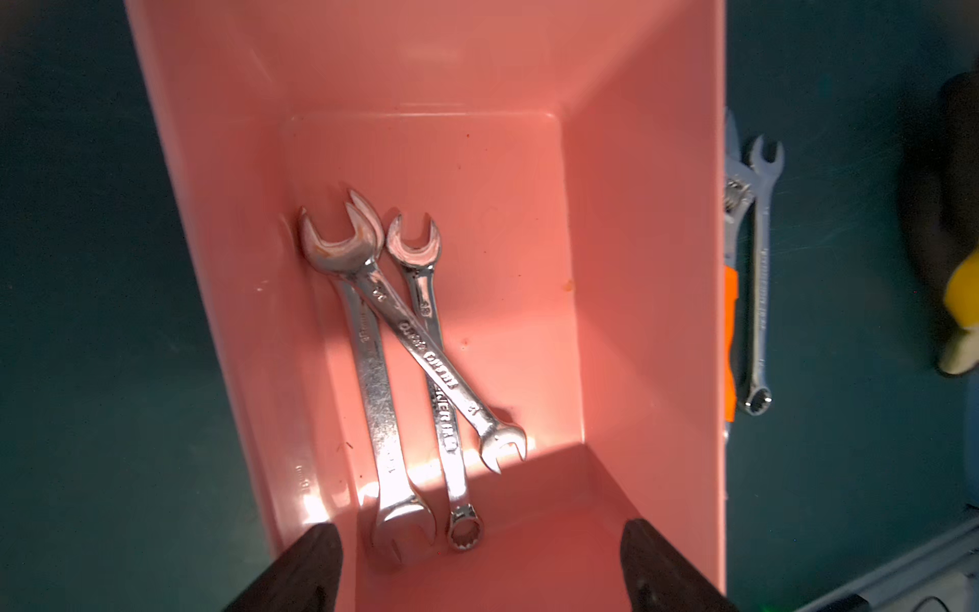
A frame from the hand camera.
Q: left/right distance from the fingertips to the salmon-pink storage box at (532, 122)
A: right: 24 mm
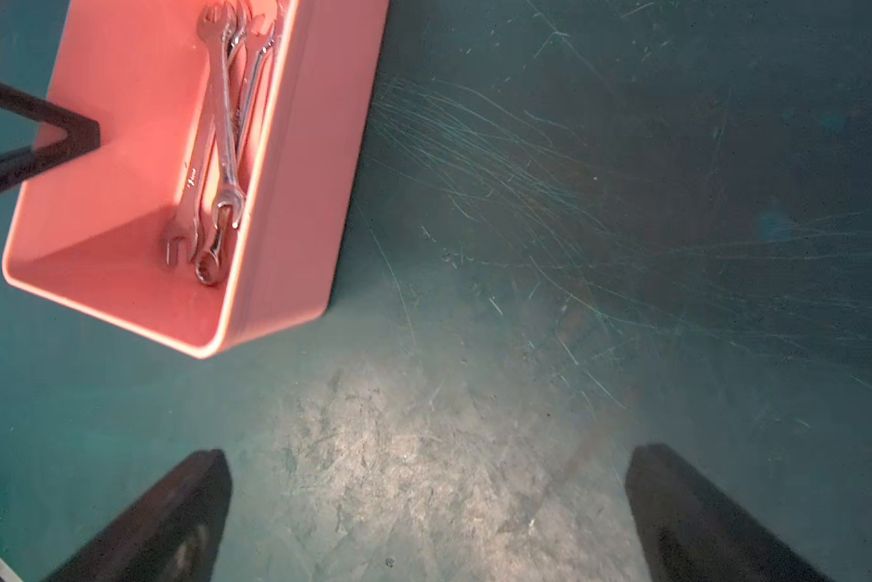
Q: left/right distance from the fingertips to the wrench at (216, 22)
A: left: 137 mm
